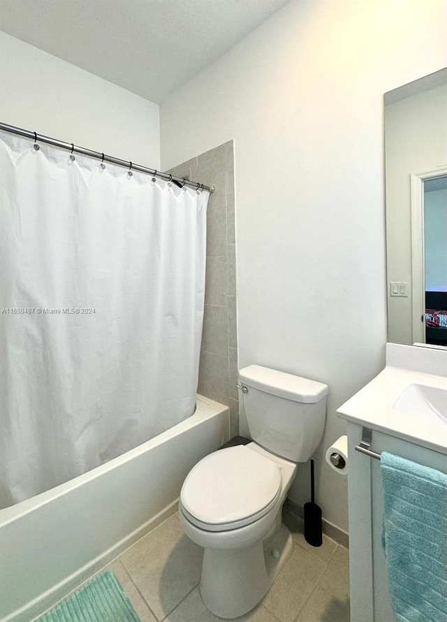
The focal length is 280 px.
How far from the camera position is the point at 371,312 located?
3.79 feet

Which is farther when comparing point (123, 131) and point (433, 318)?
point (123, 131)

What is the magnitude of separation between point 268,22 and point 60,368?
1.94 meters

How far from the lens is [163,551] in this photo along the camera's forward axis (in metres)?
1.29

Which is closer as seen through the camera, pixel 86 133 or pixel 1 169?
pixel 1 169

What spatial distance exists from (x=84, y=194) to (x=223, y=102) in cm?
99

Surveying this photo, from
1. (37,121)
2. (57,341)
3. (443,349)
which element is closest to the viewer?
(443,349)

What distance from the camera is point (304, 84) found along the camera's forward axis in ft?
4.24

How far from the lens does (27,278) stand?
1154 millimetres

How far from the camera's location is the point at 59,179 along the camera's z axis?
1.22 meters

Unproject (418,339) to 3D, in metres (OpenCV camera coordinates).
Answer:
(0.74, 0.11, 1.06)

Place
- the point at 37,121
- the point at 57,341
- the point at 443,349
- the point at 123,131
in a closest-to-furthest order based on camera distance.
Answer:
the point at 443,349
the point at 57,341
the point at 37,121
the point at 123,131

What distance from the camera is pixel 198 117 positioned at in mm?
1769

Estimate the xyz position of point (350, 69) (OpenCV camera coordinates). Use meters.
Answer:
(0.52, -0.99, 1.15)

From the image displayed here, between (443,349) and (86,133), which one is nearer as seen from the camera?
(443,349)

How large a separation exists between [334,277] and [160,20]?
1510mm

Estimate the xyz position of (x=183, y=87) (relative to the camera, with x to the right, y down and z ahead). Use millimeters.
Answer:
(-265, -1473, 1851)

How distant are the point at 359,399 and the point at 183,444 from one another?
100 centimetres

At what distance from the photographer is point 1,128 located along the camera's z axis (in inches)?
40.9

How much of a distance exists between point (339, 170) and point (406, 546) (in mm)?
1278

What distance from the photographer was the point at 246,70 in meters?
1.50

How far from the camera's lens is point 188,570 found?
1.21 m

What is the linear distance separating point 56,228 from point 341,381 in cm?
142
